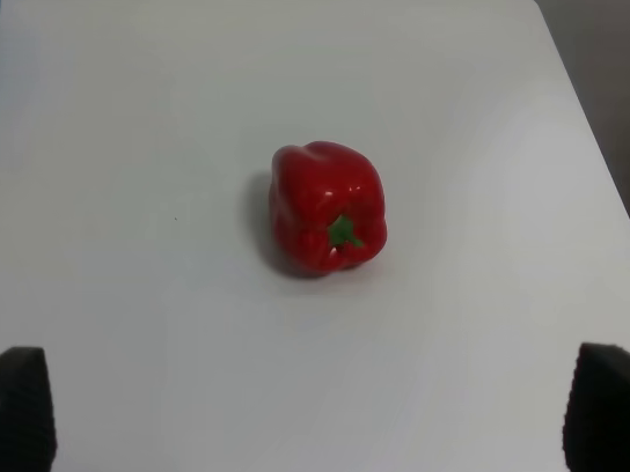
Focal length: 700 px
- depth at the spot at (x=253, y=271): 44.5 cm
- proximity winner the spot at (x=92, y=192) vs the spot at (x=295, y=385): The spot at (x=295, y=385)
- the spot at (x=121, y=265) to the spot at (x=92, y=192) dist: 6.6 cm
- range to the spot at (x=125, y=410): 38.0 cm
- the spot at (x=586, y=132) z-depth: 55.5 cm
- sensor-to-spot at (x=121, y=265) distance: 43.8 cm
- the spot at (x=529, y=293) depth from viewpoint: 45.3 cm
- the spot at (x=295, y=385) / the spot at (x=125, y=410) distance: 9.4 cm
